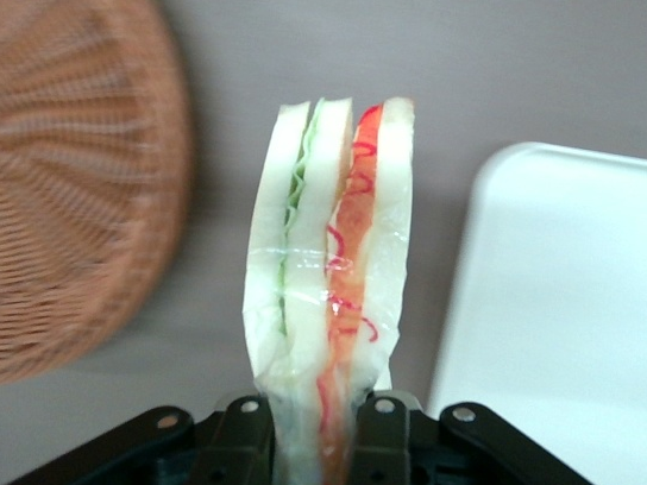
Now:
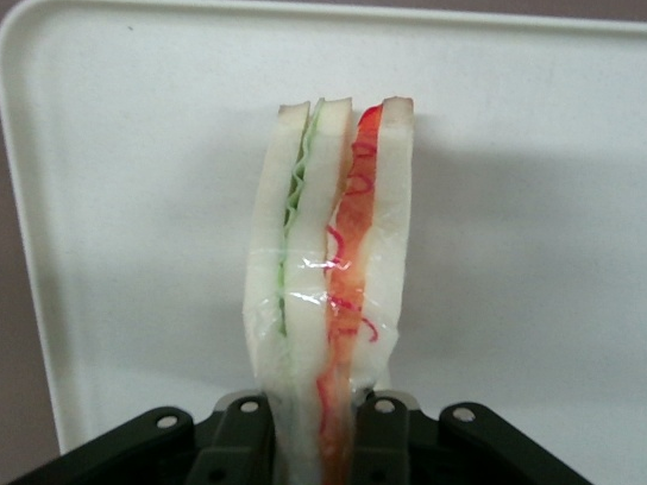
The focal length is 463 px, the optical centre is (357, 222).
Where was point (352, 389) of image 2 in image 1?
moved
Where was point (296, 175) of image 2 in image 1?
moved
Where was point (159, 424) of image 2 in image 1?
on the gripper
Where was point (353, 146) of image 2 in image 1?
moved
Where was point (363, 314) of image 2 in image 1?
moved
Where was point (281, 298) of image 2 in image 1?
moved
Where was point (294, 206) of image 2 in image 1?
moved
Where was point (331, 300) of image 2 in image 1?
moved
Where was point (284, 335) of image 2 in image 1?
moved
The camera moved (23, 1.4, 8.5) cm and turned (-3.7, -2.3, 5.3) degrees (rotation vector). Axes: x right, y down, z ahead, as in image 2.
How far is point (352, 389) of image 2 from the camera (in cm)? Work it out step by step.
Same point in image 1: it moved, so can't triangulate
Estimated depth ≈ 11.5 cm
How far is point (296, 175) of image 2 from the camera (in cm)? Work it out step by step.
Same point in image 1: it moved, so can't triangulate
Estimated depth ≈ 13.9 cm
